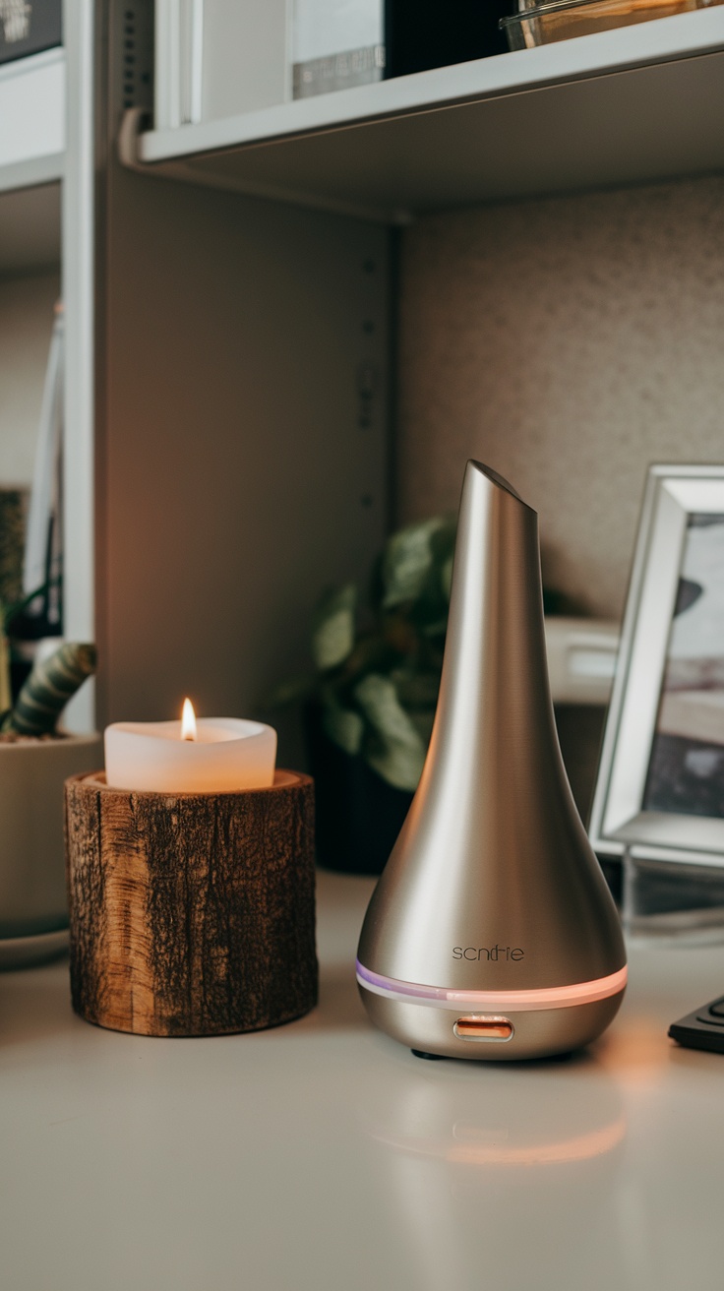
depth to the wooden candle holder: 27.6 in.
foreground pick, the glowing led light ring vs the black plant pot at (351, 806): The glowing led light ring.
proximity winner the surface at (0, 476) vs the surface at (464, 722): The surface at (464, 722).
camera-to-white pillar candle distance: 28.1 in.
sensor-to-surface at (718, 416) distance: 37.7 in.
viewer distance to the surface at (637, 858): 34.0 in.
real distance the black plant pot at (351, 806) to the glowing led light ring at (493, 996): 11.8 in.
the wooden candle holder at (190, 907) / the white pillar candle at (190, 756) distance: 2.1 in.
